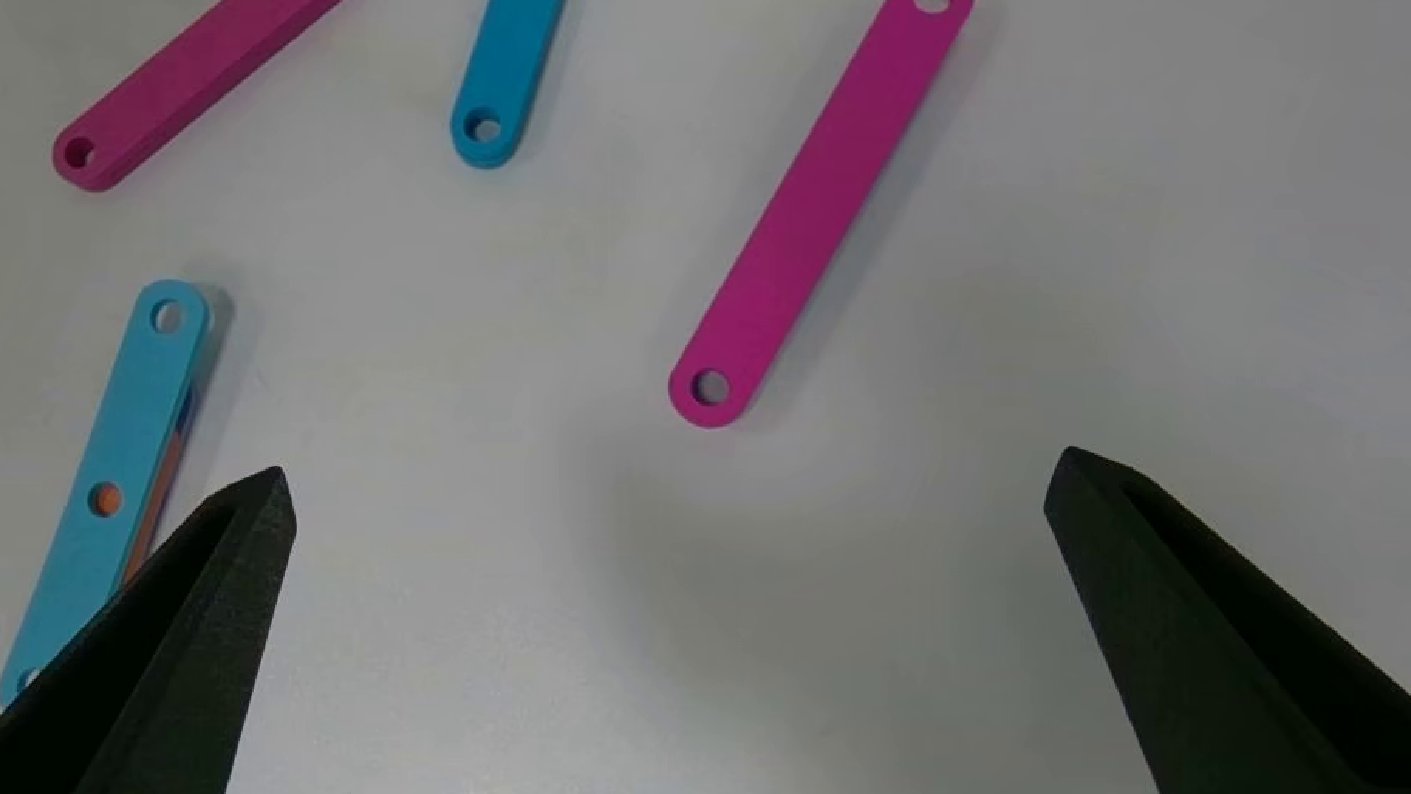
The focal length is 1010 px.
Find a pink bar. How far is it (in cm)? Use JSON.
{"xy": [905, 44], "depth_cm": 24.5}
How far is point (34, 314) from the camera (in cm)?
27.8
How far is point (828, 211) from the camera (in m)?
0.243
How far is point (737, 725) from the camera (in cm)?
24.3
